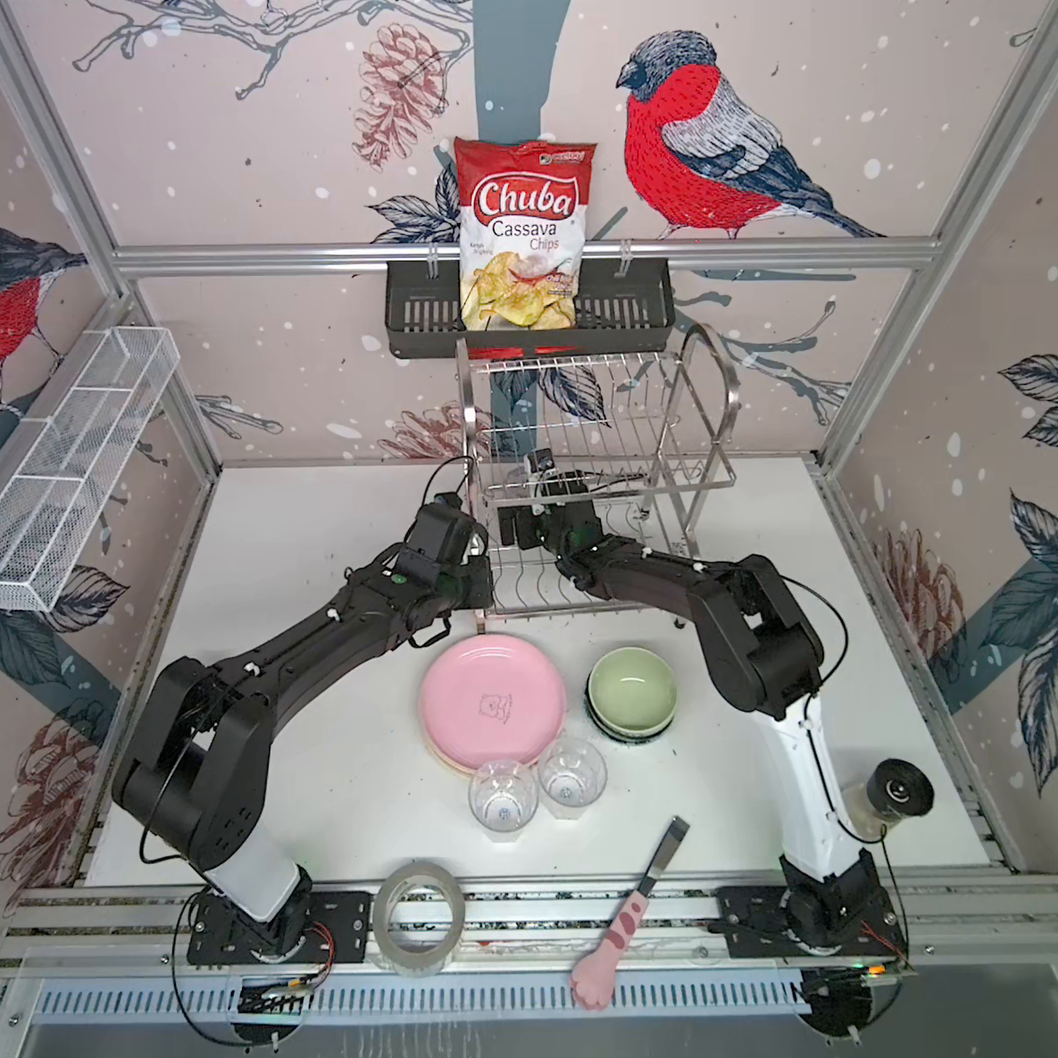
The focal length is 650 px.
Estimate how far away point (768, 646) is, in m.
0.61
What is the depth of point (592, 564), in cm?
79.3
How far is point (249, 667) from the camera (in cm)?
49.3
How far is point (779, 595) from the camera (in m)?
0.63
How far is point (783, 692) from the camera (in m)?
0.61
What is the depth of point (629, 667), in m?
0.87
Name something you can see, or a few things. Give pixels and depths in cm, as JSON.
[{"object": "green leaf patterned bowl", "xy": [628, 717], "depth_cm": 87.6}, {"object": "pink plate", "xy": [488, 697], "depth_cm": 90.8}]
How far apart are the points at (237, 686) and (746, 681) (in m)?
0.43
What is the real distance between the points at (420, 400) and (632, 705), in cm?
64.3
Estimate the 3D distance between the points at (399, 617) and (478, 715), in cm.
33.5
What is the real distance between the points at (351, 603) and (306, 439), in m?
0.72
